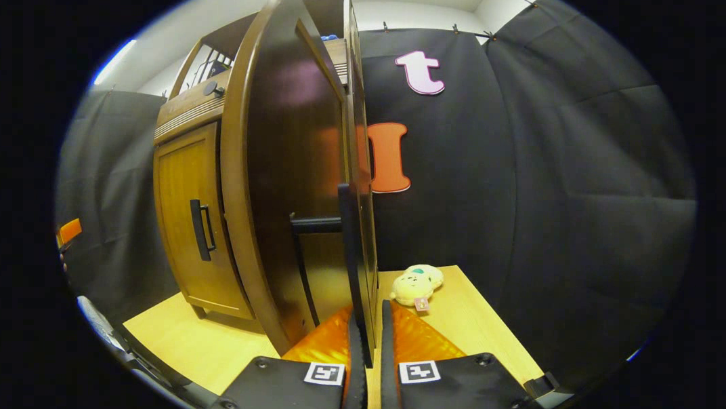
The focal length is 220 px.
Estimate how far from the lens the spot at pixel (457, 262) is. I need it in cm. 85.8 cm or so.
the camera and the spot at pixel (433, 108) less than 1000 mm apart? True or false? true
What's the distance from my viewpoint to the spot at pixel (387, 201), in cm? Depth: 86.8 cm.
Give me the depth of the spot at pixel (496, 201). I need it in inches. The spot at pixel (496, 201) sits about 31.7 in away.
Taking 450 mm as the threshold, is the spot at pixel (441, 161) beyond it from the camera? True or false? true
